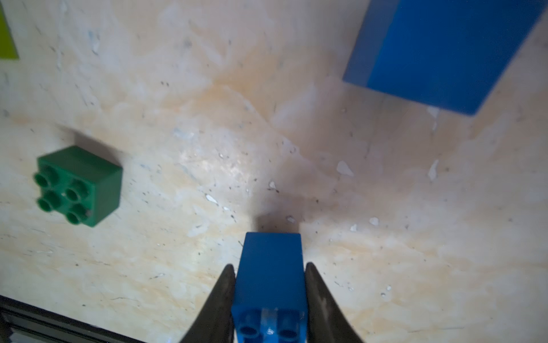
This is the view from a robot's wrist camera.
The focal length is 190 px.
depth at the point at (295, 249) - 10.1 cm.
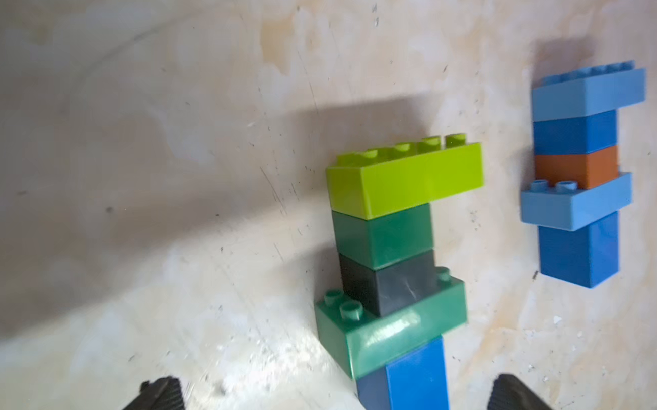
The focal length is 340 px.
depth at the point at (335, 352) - 14.2 cm.
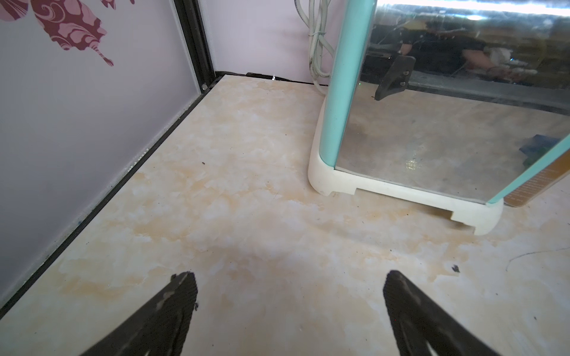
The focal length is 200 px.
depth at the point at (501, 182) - 15.2 cm.
